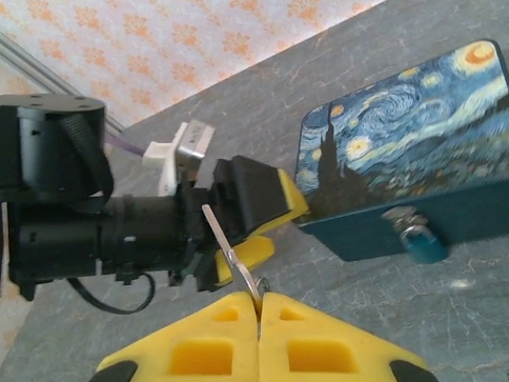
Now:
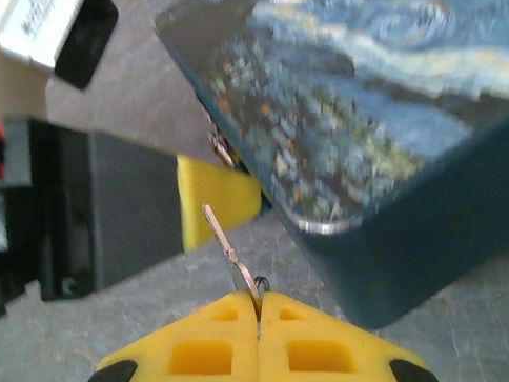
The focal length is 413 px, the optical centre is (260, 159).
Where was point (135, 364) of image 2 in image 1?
on the gripper
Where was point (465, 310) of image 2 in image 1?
out of view
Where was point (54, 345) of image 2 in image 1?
out of view
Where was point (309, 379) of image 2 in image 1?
on the gripper
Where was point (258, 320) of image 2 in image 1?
on the gripper
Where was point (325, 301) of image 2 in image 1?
out of view
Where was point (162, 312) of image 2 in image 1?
out of view
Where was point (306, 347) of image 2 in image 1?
on the gripper
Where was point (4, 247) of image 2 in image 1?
hidden
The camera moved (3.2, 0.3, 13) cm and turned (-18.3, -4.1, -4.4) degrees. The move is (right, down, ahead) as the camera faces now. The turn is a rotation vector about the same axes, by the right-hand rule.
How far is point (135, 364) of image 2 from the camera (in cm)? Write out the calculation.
Match in image 1: it moves with the camera, so can't triangulate
Depth ≈ 6.3 cm
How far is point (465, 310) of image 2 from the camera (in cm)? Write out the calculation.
Match in image 1: out of view, so can't triangulate
Depth ≈ 17.1 cm
